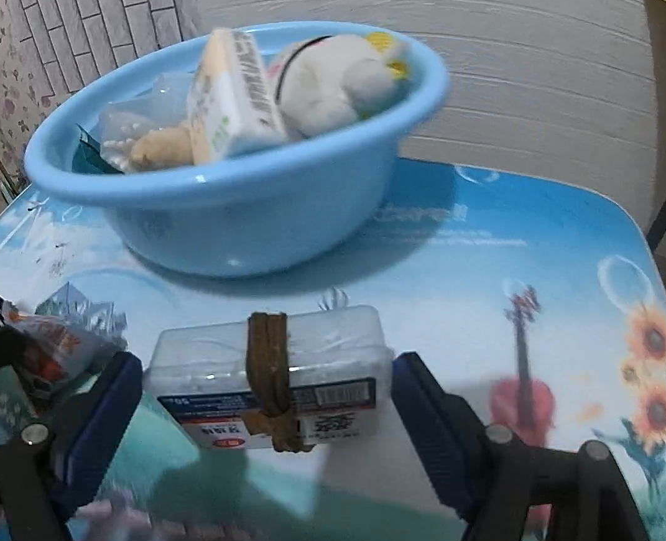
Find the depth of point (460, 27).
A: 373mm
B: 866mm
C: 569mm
C
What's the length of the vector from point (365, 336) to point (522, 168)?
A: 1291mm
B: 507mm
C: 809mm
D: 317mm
C
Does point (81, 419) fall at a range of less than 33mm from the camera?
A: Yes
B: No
B
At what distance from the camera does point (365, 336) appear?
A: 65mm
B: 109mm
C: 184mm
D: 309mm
B
